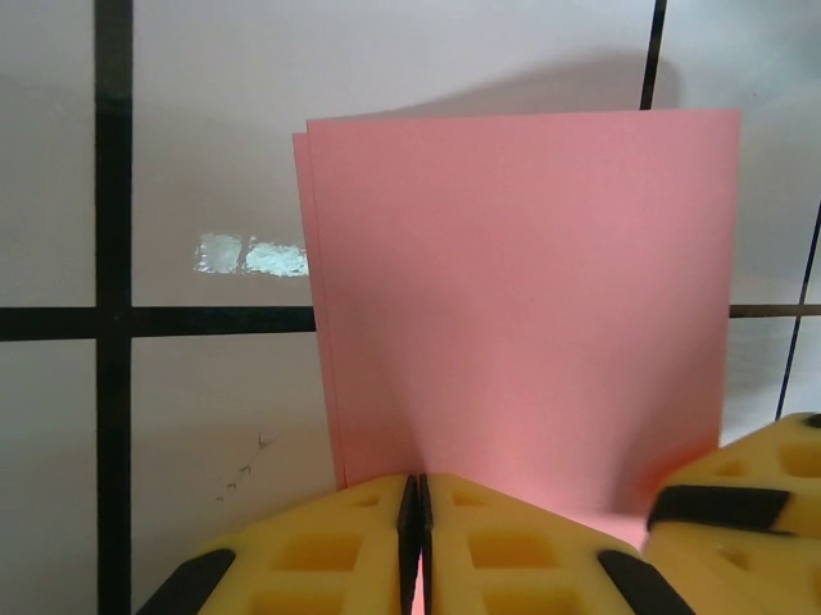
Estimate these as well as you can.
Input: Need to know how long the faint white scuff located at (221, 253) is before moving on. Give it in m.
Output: 0.015 m
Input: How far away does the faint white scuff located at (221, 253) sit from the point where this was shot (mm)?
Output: 69 mm
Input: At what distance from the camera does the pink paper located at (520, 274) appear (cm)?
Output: 9.6 cm
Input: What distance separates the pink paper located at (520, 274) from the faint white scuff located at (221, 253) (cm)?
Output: 5.4 cm
